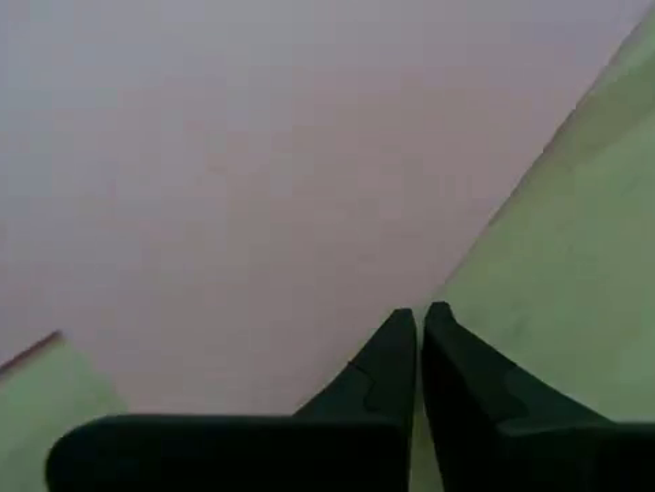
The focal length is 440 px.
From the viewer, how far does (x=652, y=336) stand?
0.096m

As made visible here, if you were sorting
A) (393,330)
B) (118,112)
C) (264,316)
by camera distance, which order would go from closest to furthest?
(393,330), (264,316), (118,112)

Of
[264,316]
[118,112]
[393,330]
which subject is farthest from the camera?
[118,112]

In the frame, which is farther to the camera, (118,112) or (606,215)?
(118,112)

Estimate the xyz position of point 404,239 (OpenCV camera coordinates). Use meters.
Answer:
(0.021, -0.002, 0.119)

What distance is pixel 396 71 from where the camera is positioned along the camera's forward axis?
14.1cm

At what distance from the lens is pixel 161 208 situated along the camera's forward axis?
5.56 inches

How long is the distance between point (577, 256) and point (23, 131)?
18.9 cm

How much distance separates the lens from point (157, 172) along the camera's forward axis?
0.483ft

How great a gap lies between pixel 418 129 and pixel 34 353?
0.422ft

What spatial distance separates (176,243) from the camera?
135 mm

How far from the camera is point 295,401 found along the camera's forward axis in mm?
109

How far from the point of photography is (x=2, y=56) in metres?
0.188

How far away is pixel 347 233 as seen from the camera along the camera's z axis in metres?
0.123

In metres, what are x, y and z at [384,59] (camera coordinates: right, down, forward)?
(0.019, -0.061, 0.144)

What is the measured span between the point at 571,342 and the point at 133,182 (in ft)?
0.448

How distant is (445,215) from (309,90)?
0.063 metres

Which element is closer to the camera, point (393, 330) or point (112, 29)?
point (393, 330)

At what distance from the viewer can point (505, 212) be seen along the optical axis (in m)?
0.115

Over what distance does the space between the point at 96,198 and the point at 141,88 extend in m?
0.045

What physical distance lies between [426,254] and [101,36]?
15.6 centimetres

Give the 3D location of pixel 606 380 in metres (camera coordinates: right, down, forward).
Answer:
(0.063, 0.031, 0.095)
